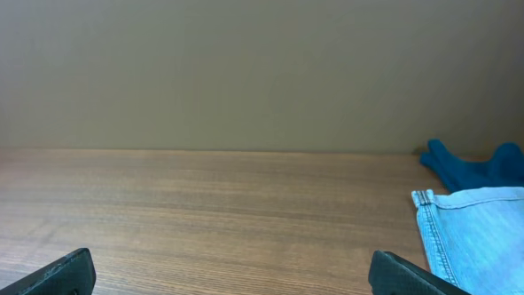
Q: Camera view: the denim at pixel 470,221 left or right of the gripper?
A: The answer is right.
Q: How far forward along the gripper's pointing direction does the denim at pixel 470,221 sit relative to the gripper's fingertips?
A: The denim at pixel 470,221 is 22.9 cm ahead.
